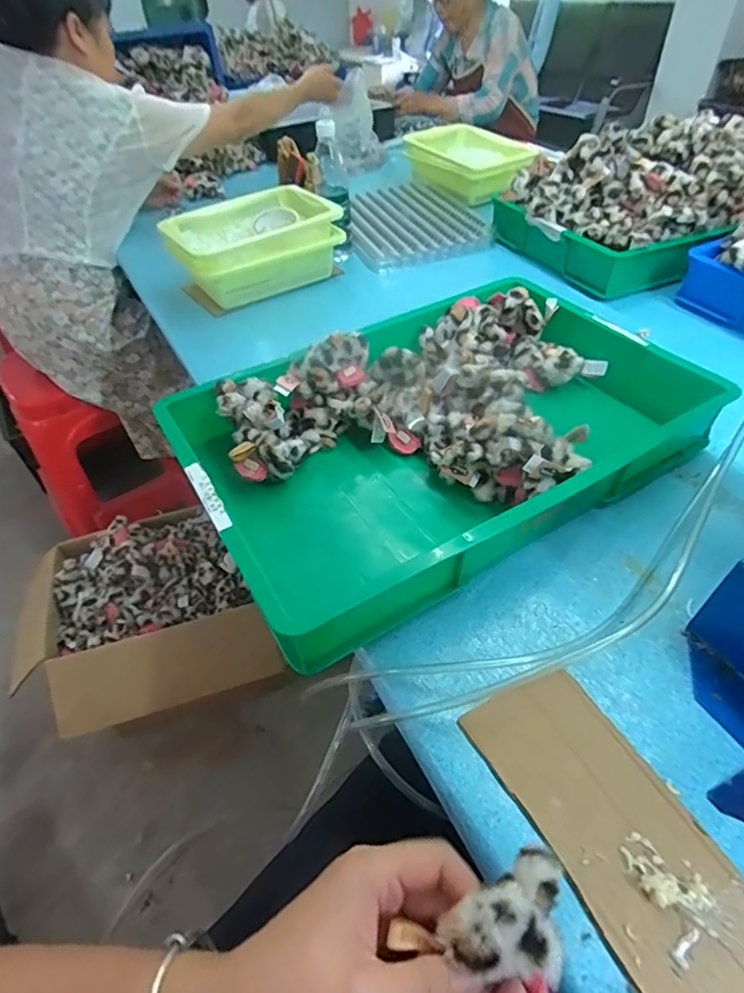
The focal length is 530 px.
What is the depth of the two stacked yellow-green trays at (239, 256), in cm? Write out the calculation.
Edge pixels: (178, 262), (342, 208)
Physical size ≈ 31.1 cm
Size in pixels = √((342 − 178)² + (262 − 208)²) = 173 px
Distance from the camera = focal length × physical size ÷ size in pixels = 530 × 31.1 ÷ 173 = 95.3 cm
